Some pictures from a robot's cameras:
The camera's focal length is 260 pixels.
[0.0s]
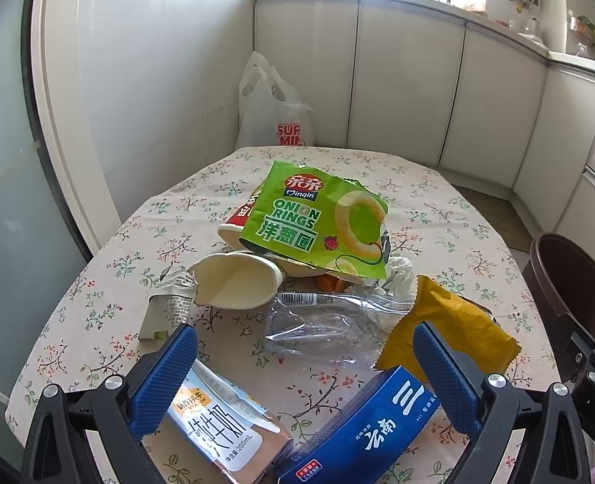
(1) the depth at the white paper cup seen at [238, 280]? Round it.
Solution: Looks like 20 centimetres.
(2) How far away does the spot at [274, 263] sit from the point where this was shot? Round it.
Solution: Approximately 22 centimetres.
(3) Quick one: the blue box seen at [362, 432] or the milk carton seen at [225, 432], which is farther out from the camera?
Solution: The milk carton is deeper.
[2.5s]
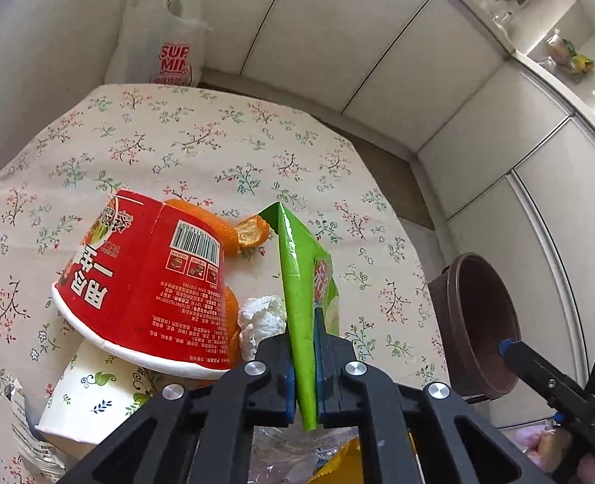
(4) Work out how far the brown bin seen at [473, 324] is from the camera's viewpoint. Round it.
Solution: The brown bin seen at [473, 324] sits about 47 centimetres away.
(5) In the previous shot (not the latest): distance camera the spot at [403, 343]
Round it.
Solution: Somewhere near 17 centimetres.
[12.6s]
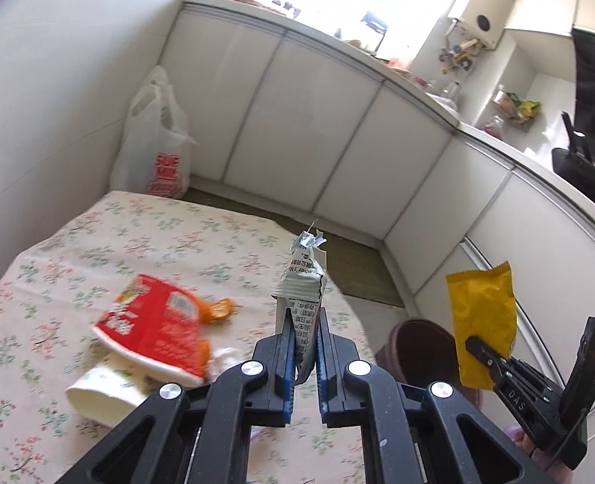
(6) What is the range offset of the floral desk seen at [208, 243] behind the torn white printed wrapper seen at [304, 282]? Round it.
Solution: The floral desk seen at [208, 243] sits 36 centimetres further back.
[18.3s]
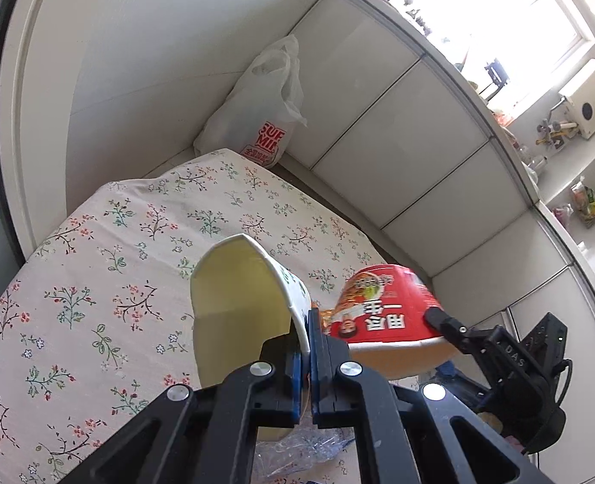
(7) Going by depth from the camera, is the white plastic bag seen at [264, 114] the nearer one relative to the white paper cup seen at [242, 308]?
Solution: no
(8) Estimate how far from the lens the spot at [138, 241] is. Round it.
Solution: Somewhere near 27 centimetres.
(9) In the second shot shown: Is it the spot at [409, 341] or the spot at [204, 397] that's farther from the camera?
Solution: Probably the spot at [409, 341].
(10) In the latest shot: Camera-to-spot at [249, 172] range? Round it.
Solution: Depth: 48 centimetres.
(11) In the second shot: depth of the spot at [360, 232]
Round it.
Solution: The camera is 33 centimetres from the spot at [360, 232].
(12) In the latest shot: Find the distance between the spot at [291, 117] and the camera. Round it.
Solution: Around 75 centimetres.
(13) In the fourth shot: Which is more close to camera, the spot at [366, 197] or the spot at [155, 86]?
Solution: The spot at [155, 86] is the nearer one.
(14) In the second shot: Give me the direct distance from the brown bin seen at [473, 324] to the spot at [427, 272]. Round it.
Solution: Around 34 centimetres, point to point.
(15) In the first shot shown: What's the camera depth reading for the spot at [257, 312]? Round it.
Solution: Approximately 25 centimetres.
